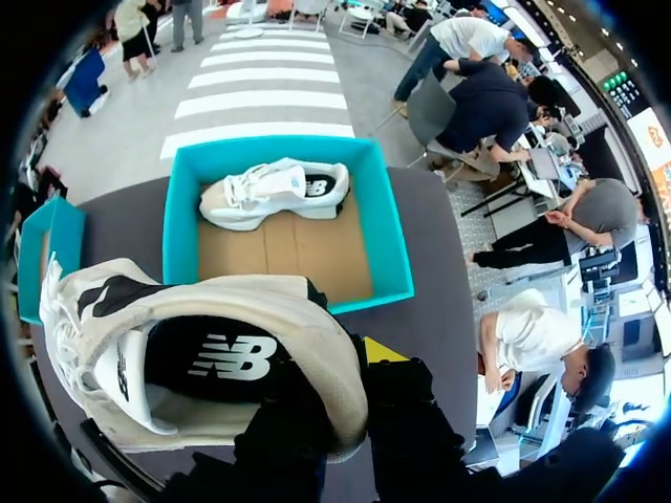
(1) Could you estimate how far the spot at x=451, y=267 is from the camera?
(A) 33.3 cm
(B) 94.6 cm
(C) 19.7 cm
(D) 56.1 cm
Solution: D
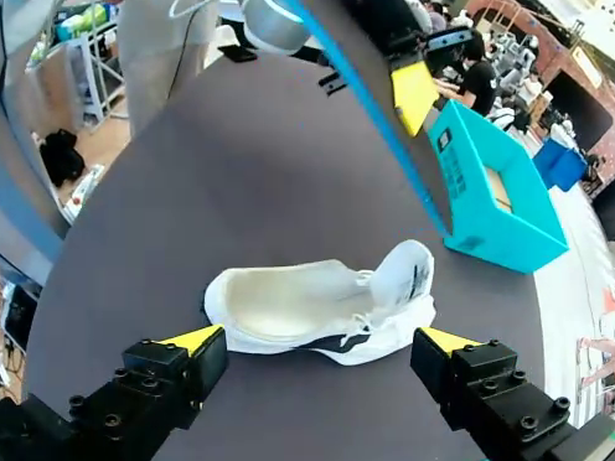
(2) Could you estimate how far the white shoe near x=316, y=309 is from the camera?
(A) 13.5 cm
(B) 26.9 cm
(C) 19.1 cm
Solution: B
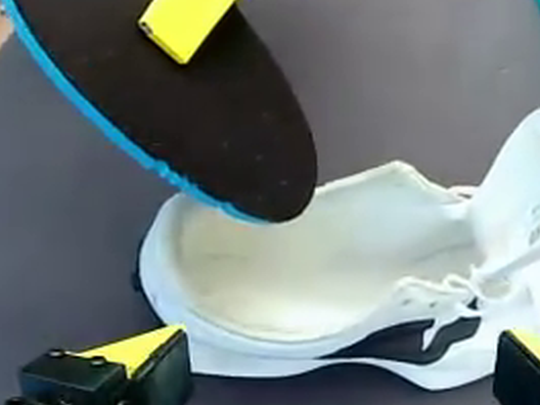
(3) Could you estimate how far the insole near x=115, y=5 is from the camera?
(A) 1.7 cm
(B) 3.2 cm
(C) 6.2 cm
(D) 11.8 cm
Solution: D
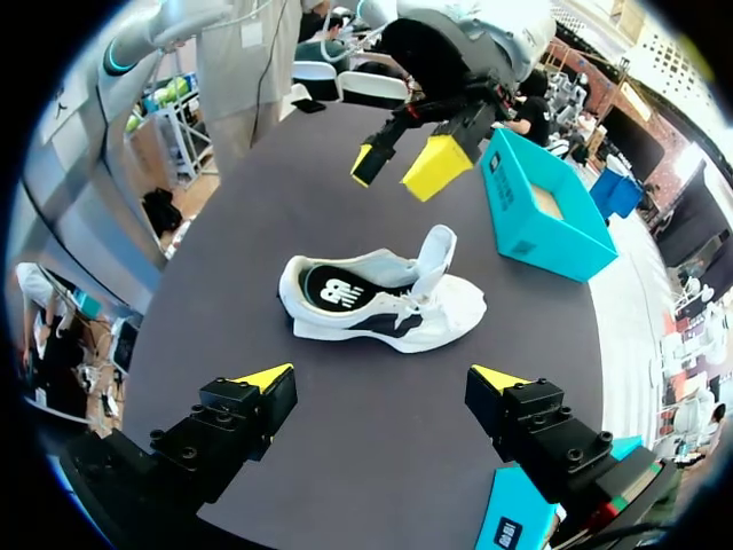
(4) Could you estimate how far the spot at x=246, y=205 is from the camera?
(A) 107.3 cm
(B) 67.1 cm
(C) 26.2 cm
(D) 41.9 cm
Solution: D
